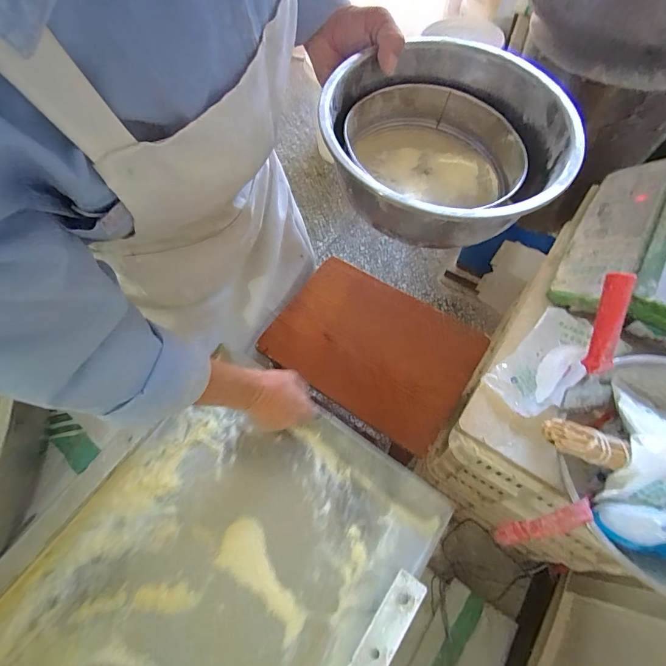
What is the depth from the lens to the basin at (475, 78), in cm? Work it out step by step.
Edge pixels: (320, 136), (586, 136)
Actual span across the view ≈ 25.2 cm
Span in pixels = 586 - 320 = 266 px
Focal length ≈ 380 px
Distance from the camera = focal length · actual span / span in pixels = 380 · 25.2 / 266 = 36.0 cm
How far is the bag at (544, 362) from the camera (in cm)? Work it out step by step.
Edge pixels: (587, 321), (508, 407)
Actual span across the view ≈ 16.1 cm
Span in pixels = √((587 - 508)² + (407 - 321)²) = 117 px
Distance from the camera = focal length · actual span / span in pixels = 380 · 16.1 / 117 = 52.3 cm
